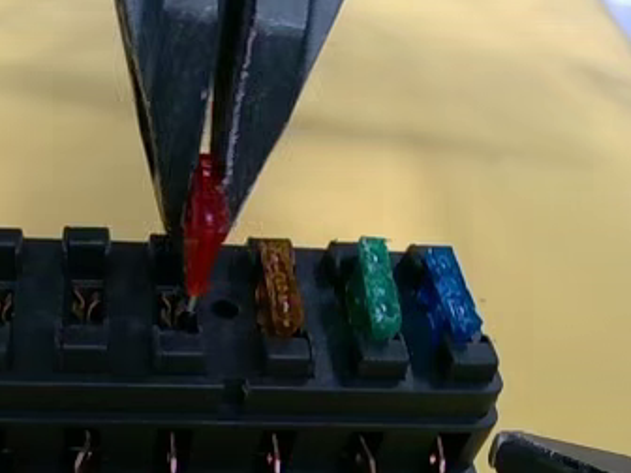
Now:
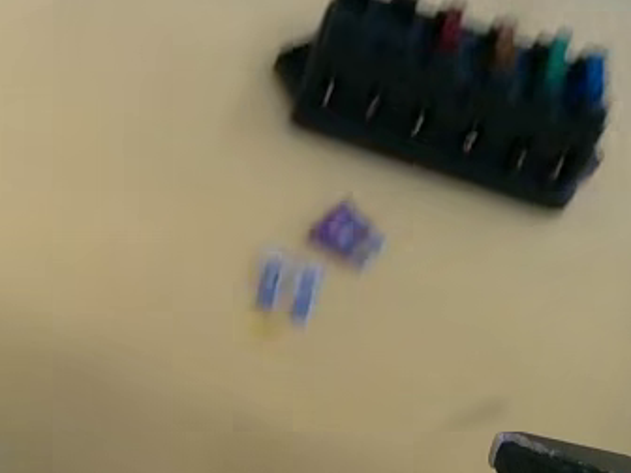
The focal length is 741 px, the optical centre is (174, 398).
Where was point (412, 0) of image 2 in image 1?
[99, 240]
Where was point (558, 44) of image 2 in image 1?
[369, 255]
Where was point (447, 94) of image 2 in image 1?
[206, 406]
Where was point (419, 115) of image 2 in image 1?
[169, 448]
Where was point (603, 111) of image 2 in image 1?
[490, 354]
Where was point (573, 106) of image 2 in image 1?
[435, 354]
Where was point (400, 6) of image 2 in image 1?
[81, 255]
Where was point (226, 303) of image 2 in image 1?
out of view
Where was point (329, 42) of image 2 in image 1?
out of view
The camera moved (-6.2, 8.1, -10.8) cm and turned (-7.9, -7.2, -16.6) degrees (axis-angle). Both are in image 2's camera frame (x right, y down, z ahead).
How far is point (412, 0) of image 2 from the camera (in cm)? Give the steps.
In image 1: (99, 240)
Lens distortion: small
Without the rotation = (99, 240) rotated by (7.9, 7.2, 16.6) degrees = (255, 129)
Disparity in x = 255 - 412 = -157 px
Pixels from centre = 255 - 174 = 81 px
Depth = (focal length × move right - pixels from centre × move ahead) / disparity = (741 × (-6.2) - 81 × (-10.8)) / (-157) = (-4594.2 - (-874.8)) / (-157) = -3719.4 / (-157) = 23.7 cm
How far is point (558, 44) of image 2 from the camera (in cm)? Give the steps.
In image 1: (369, 255)
Lens distortion: too large to triangulate
Depth by eye ≈ 22.6 cm
